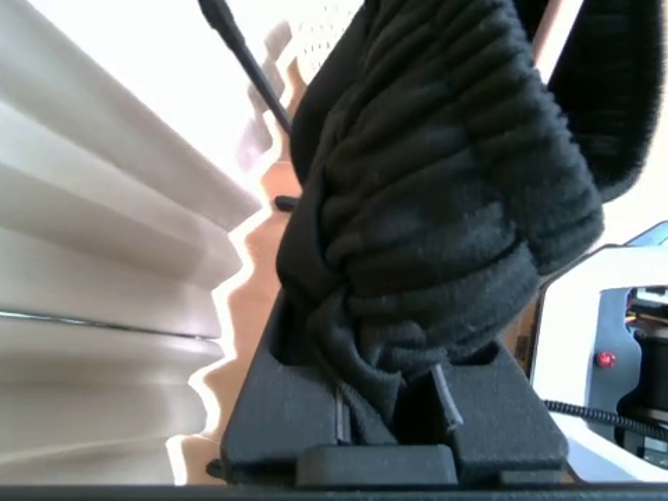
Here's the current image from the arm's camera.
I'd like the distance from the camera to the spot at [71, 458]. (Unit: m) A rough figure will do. 0.81 metres
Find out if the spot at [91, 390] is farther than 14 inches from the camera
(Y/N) Y
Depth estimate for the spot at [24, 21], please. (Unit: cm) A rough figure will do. 58 centimetres
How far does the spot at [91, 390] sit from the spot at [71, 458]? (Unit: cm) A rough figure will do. 12 centimetres
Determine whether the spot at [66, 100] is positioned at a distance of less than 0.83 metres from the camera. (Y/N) Y
